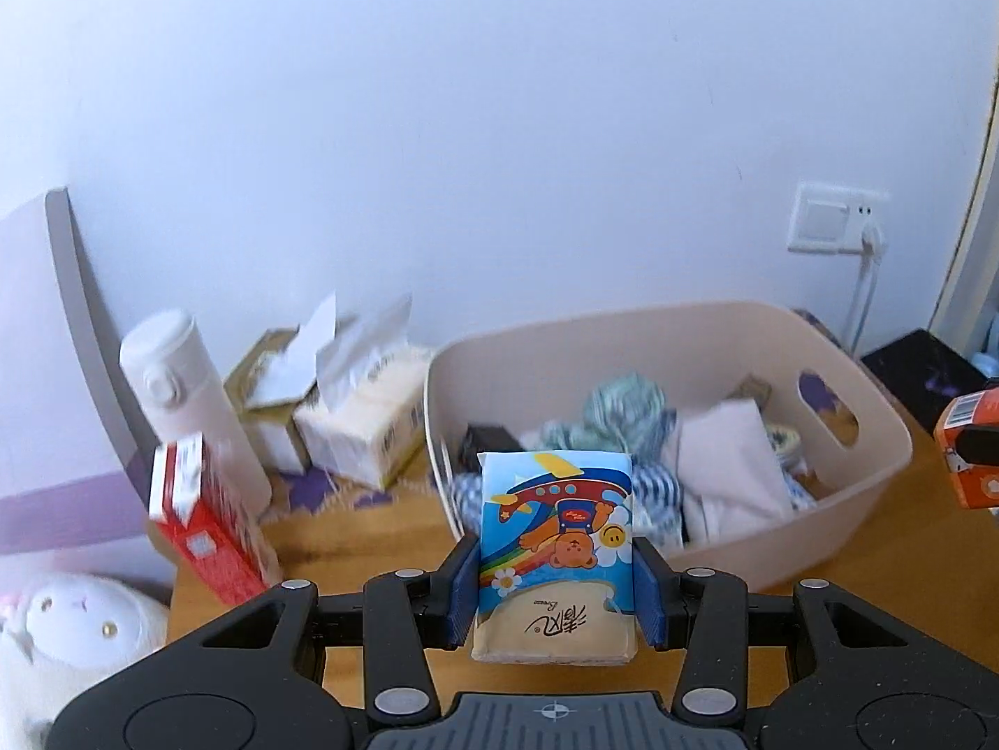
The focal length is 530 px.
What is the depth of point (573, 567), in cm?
13.0
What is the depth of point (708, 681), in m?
0.065
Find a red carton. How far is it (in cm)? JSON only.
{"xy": [206, 521], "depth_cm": 24.0}
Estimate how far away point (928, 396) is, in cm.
62.5
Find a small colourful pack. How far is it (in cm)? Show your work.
Position in the image: (555, 527)
Edge pixels: (554, 662), (559, 451)
Size in the image = √((559 − 554)² + (662 − 451)²) = 211 px
Actual size ≈ 5.6 cm
Depth = focal length × actual size / size in the image = 530 × 5.6 / 211 = 14.1 cm
